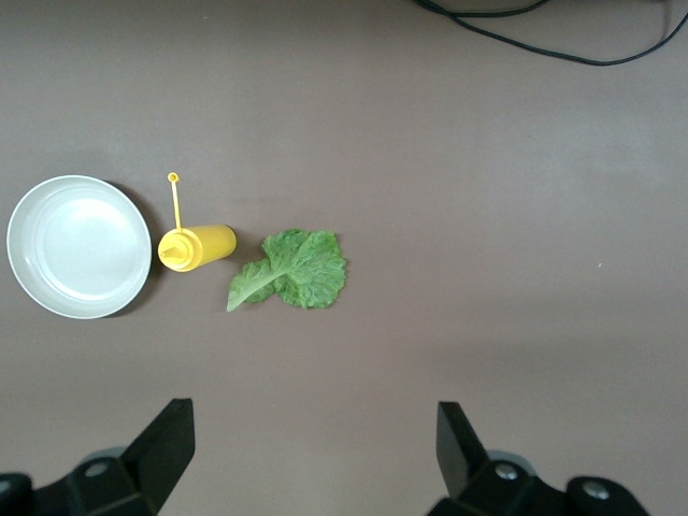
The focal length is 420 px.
Judging by depth only, is pixel (176, 413) nearer to the viewer than pixel (515, 147)?
A. No
B. Yes
Answer:
B
Can you tell how far pixel (206, 329) is from the camera?
A. 39.1 centimetres
B. 25.4 centimetres
C. 16.5 centimetres
D. 60.1 centimetres
Answer:
D
From the camera, how far is pixel (363, 310)?
A. 59.4 centimetres
B. 91.2 centimetres
Answer:
A
Range to pixel (601, 168)?
A. 203.6 centimetres
B. 107.6 centimetres
C. 56.8 centimetres
Answer:
C
